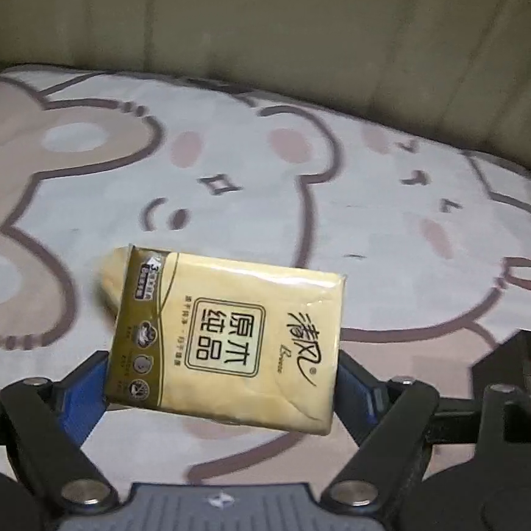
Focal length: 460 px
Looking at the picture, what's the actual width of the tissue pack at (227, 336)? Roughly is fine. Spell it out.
Five centimetres.
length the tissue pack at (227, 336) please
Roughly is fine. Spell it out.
Seven centimetres.
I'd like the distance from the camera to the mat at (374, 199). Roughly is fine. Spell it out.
Forty-three centimetres.
